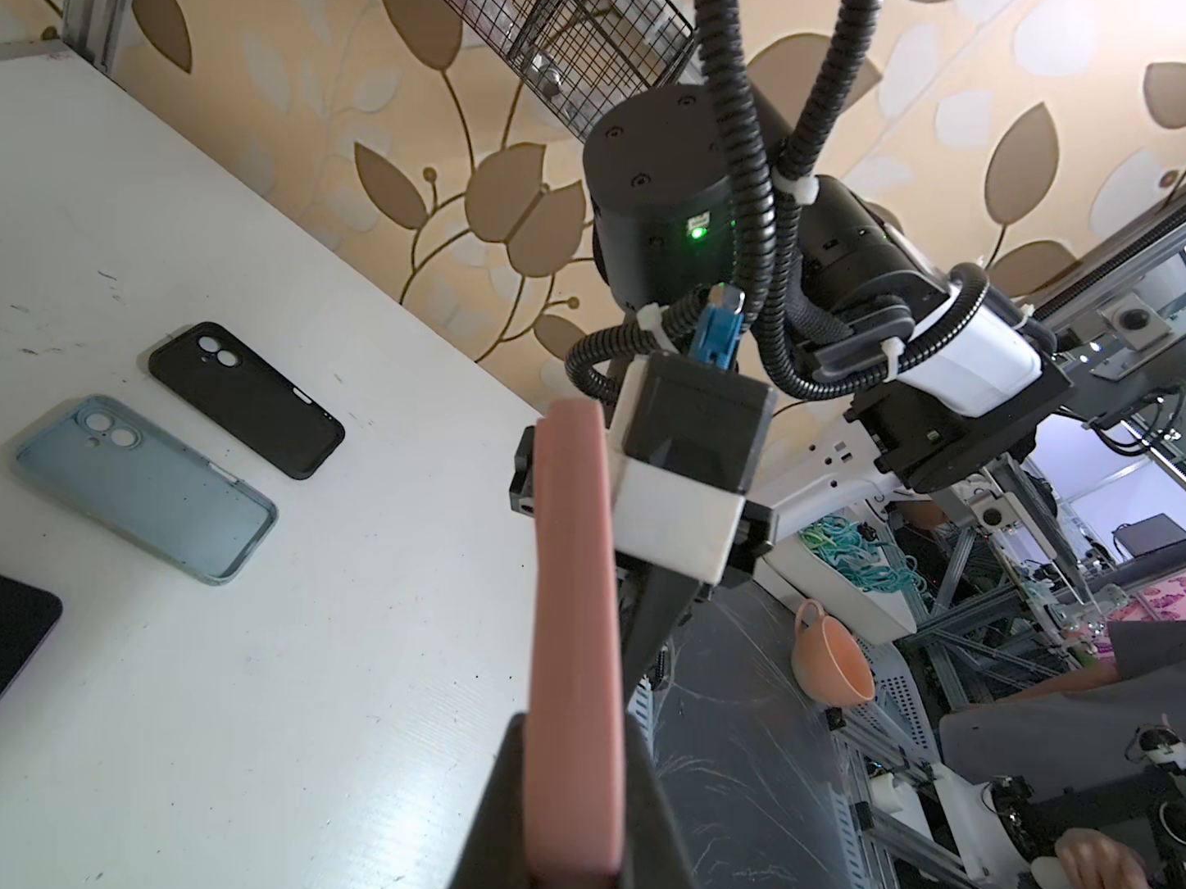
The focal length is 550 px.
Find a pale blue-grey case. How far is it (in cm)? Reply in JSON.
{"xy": [152, 489], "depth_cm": 39.1}
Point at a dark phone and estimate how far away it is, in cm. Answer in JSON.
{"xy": [207, 366], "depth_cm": 47.1}
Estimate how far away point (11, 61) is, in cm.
51.6
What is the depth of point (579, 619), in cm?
6.8
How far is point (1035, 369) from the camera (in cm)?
35.0
